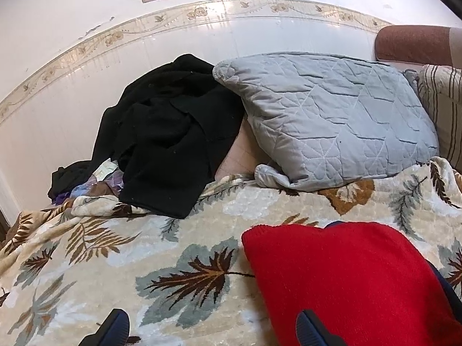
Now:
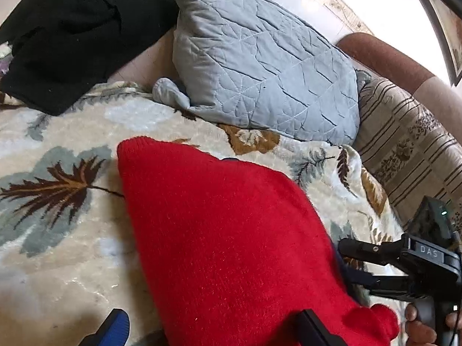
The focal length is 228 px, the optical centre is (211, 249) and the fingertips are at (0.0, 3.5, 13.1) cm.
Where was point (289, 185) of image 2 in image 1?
[382, 232]
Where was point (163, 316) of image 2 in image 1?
out of view
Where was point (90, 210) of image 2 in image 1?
[229, 290]
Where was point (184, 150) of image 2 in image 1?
[294, 229]
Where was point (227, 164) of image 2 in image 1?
[326, 234]
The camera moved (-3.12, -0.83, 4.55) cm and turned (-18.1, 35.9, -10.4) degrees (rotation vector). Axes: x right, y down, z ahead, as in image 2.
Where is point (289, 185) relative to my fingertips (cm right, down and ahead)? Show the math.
Match in image 1: (382, 232)
Lens distortion: too large to triangulate
Estimated depth: about 19.8 cm
Right of the camera: about 7.3 cm
Down from the camera: about -5.9 cm
From the fingertips = (right, down, depth) - fingertips = (7.3, -5.9, 19.8) - (0.0, 3.5, 13.1) = (7.3, -9.4, 6.7) cm
Would the fingertips close on that exact spot? no
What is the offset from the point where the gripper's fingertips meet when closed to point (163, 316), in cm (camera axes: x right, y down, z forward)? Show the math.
Match in image 1: out of view, so can't triangulate
Estimated depth: about 12.6 cm
Right of the camera: about -2.7 cm
Down from the camera: about 3.9 cm
From the fingertips = (right, down, depth) - fingertips = (-2.7, 3.9, 12.6) - (0.0, 3.5, 13.1) = (-2.7, 0.4, -0.5) cm
Would the fingertips close on that exact spot? maybe
